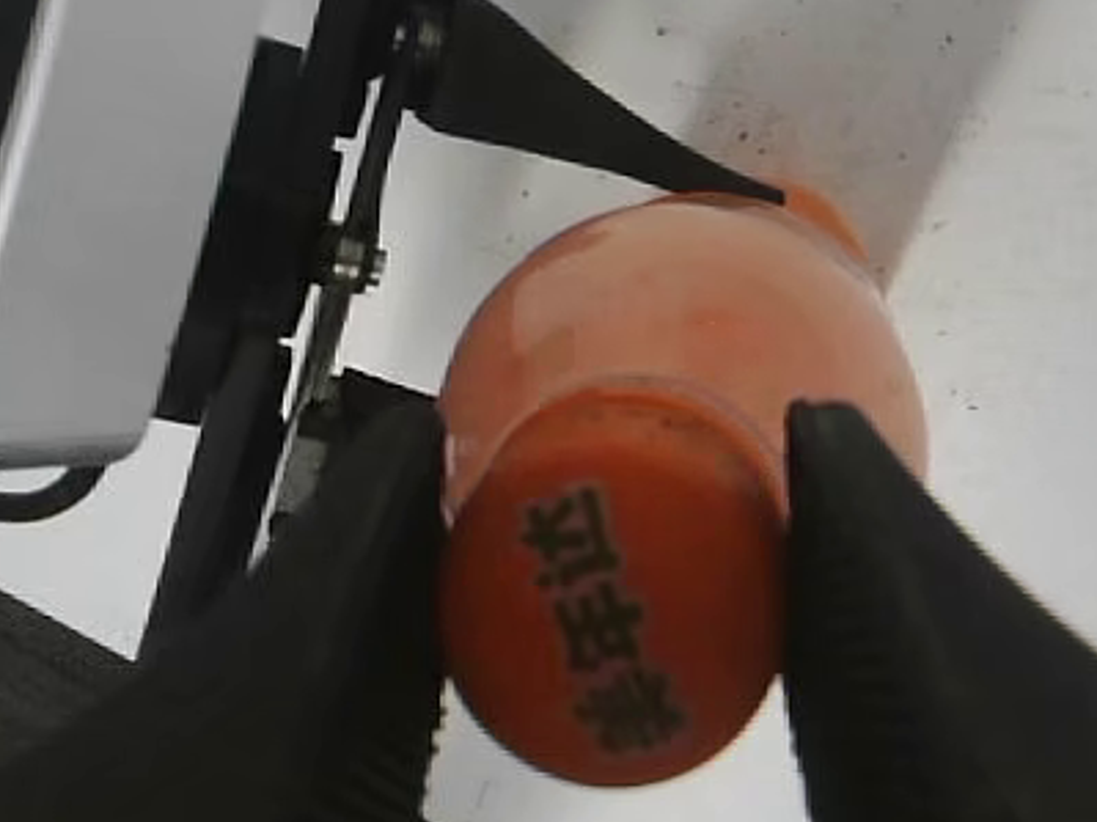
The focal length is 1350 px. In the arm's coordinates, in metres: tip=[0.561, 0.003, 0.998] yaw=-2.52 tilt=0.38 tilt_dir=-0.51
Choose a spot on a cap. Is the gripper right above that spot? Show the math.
Cap: at (603, 608)
Going straight down, the gripper lands at: (619, 510)
Offset right in the picture ≈ 0.001 m
Offset up in the picture ≈ -0.004 m
Picture right, in the arm's axes = (cos(yaw), sin(yaw)) = (cos(-2.52), sin(-2.52)) = (-0.813, -0.582)
Picture up, in the arm's axes = (-sin(yaw), cos(yaw)) = (0.582, -0.813)
Move = offset right · picture right + offset up · picture up = 0.001 · (-0.813, -0.582) + (-0.004) · (0.582, -0.813) = (-0.003, 0.003) m
Target = tip + move = (0.561, 0.003) + (-0.003, 0.003) = (0.558, 0.006) m
Distance to move = √((-0.003)² + 0.003²) = 0.004 m
Lined up (within 0.02 m)? 0.004 < 0.02, so yes
